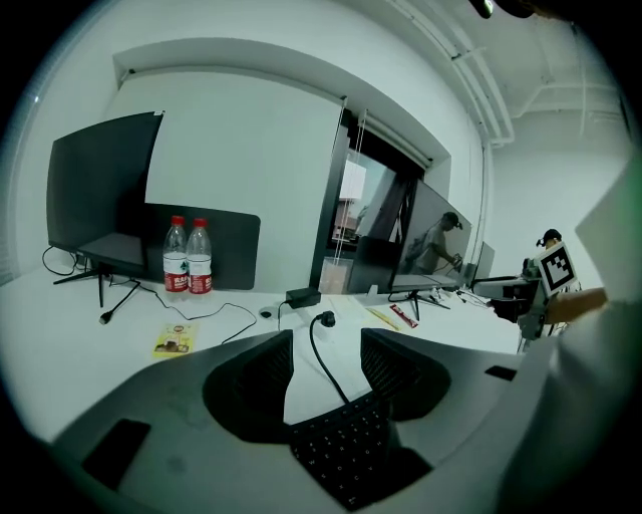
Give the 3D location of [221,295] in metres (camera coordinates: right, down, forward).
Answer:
(-0.306, 0.118, 0.396)

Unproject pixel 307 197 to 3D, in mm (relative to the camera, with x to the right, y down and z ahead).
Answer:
(-71, -265, 648)

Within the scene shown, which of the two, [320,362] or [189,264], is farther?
[189,264]

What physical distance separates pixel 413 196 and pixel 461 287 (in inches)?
50.55

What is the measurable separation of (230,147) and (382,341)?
743mm

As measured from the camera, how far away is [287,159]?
0.57 metres

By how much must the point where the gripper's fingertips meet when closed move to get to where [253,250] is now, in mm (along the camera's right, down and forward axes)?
(-215, -71, 314)

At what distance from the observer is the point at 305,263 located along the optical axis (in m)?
0.72

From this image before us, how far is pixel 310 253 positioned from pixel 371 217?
2.037 feet

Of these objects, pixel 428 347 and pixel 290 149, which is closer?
pixel 428 347

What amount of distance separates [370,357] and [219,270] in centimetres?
46.1

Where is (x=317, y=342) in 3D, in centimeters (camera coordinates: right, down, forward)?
(-1.3, 19.3, 31.0)

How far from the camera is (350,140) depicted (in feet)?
2.59

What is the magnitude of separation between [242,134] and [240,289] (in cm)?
60.7

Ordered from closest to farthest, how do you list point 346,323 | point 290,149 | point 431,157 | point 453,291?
1. point 346,323
2. point 290,149
3. point 453,291
4. point 431,157

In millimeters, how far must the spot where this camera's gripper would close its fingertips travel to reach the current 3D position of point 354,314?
383

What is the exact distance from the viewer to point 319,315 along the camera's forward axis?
31.9cm

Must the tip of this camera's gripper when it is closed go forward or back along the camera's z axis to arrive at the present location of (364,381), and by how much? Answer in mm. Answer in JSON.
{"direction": "forward", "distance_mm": 112}

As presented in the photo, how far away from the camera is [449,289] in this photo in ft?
2.67

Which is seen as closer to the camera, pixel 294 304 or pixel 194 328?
pixel 194 328

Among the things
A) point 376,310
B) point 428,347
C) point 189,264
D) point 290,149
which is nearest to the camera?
point 428,347

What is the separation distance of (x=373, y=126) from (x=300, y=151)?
534mm

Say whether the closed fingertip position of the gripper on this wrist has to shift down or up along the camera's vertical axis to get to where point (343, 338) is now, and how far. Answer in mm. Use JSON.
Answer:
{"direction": "down", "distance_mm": 147}

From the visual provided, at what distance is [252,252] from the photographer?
16.70 inches

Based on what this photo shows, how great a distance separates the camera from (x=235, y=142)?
1.544ft

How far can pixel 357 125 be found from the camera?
722 millimetres

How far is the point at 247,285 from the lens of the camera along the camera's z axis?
0.44 m
